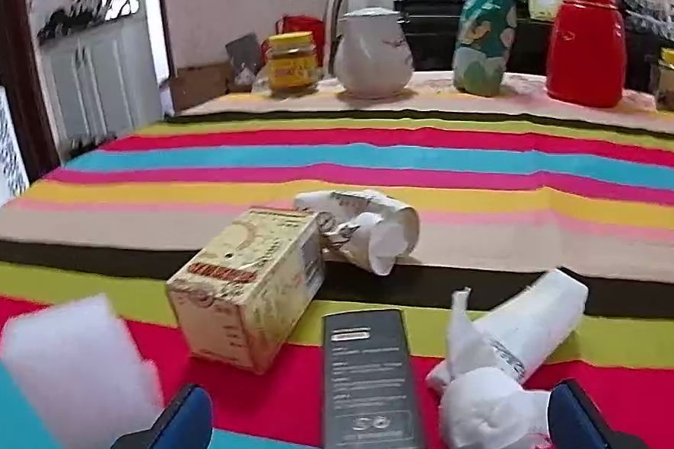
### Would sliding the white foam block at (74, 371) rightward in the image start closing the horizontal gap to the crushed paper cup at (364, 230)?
Yes

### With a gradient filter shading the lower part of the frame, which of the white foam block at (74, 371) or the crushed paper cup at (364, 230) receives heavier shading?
The white foam block

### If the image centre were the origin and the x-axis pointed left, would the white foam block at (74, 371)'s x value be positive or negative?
Positive

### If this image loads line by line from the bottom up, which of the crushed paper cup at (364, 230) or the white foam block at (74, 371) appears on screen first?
The white foam block

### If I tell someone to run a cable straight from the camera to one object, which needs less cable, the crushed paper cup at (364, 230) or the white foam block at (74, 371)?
The white foam block

